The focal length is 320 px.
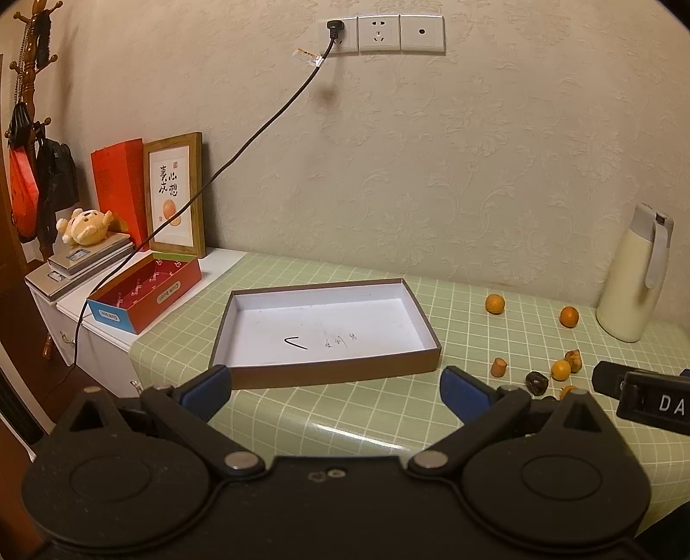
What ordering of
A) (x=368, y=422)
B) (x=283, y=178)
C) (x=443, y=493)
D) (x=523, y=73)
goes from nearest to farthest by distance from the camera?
(x=443, y=493) < (x=368, y=422) < (x=523, y=73) < (x=283, y=178)

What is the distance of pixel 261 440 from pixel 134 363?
292 mm

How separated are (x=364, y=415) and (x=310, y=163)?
1.816ft

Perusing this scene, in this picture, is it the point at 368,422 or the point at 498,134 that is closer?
the point at 368,422

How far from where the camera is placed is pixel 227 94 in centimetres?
66.7

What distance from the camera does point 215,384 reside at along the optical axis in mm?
119

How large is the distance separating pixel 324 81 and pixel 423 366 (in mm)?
600

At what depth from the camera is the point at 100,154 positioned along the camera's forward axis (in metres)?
0.78

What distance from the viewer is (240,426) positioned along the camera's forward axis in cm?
42.7

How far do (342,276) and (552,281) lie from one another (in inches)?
19.24

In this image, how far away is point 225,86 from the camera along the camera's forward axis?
2.150 ft

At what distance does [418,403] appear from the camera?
405mm

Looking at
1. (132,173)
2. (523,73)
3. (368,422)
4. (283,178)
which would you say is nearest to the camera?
(368,422)

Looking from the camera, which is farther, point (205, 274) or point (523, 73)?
point (205, 274)

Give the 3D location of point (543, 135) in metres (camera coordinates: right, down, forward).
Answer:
(0.405, -0.310, 0.481)

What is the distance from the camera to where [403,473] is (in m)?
0.06

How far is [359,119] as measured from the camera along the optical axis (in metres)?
0.61

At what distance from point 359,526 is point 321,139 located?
0.72m

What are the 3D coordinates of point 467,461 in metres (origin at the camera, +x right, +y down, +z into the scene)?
(0.029, 0.038, 0.060)

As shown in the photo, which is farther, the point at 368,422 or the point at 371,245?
the point at 371,245

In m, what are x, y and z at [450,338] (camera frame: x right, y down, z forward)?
(0.194, 0.080, 0.523)

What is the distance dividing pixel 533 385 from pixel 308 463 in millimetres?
450

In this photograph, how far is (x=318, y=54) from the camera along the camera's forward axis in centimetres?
55.3
